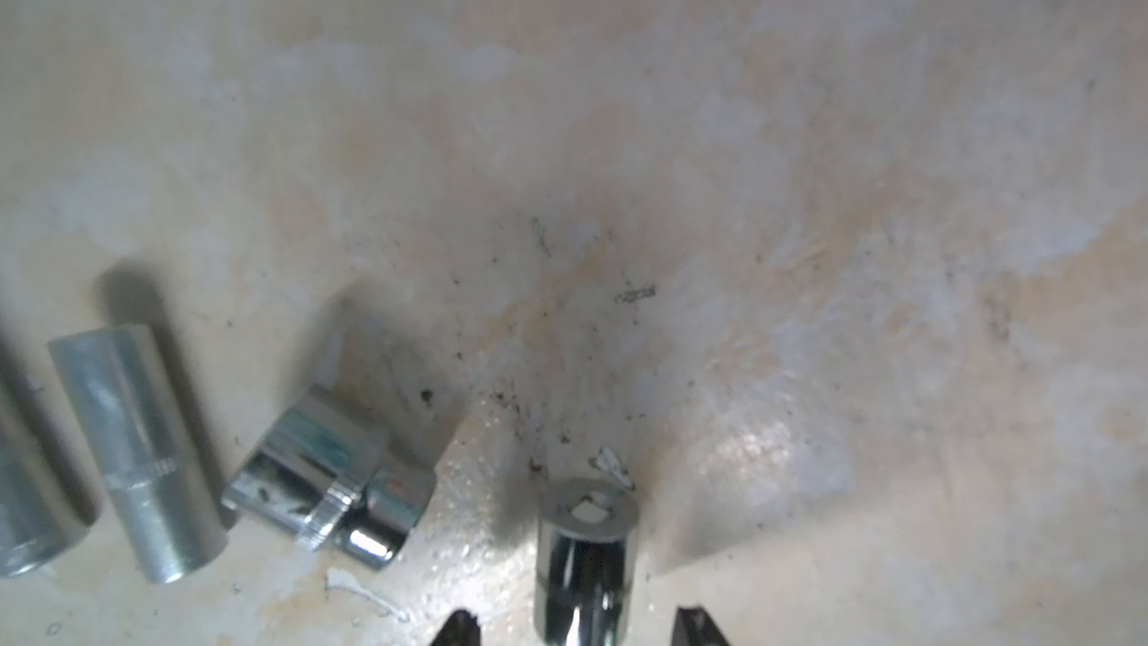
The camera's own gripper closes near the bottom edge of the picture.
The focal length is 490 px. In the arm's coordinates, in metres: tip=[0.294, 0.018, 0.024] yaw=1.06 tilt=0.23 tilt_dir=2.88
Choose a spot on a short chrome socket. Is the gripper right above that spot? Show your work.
Short chrome socket: at (587, 566)
Spot straight below the gripper: (562, 638)
Gap right in the picture ≈ 0.004 m
Gap up in the picture ≈ 0.017 m
Picture right, in the arm's axes = (cos(yaw), sin(yaw)) = (cos(1.06), sin(1.06)) = (0.489, 0.872)
Picture up, in the arm's axes = (-sin(yaw), cos(yaw)) = (-0.872, 0.489)
Move = gap right × picture right + gap up × picture up = 0.004 × (0.489, 0.872) + 0.017 × (-0.872, 0.489) = (-0.013, 0.012) m
Target = tip + move = (0.294, 0.018) + (-0.013, 0.012) = (0.281, 0.030) m
Distance to move = √((-0.013)² + 0.012²) = 0.018 m
Lined up (within 0.02 m)? 0.018 < 0.02, so yes
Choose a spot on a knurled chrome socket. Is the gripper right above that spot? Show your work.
Knurled chrome socket: at (335, 485)
Spot straight below the gripper: (562, 638)
Gap right in the picture ≈ -0.040 m
Gap up in the picture ≈ 0.032 m
Picture right, in the arm's axes = (cos(yaw), sin(yaw)) = (cos(1.06), sin(1.06)) = (0.489, 0.872)
Picture up, in the arm's axes = (-sin(yaw), cos(yaw)) = (-0.872, 0.489)
Move = gap right × picture right + gap up × picture up = -0.040 × (0.489, 0.872) + 0.032 × (-0.872, 0.489) = (-0.047, -0.019) m
Target = tip + move = (0.294, 0.018) + (-0.047, -0.019) = (0.247, -0.001) m
Distance to move = √((-0.047)² + (-0.019)²) = 0.051 m
Lined up (within 0.02 m)? 0.051 ≥ 0.02, so no
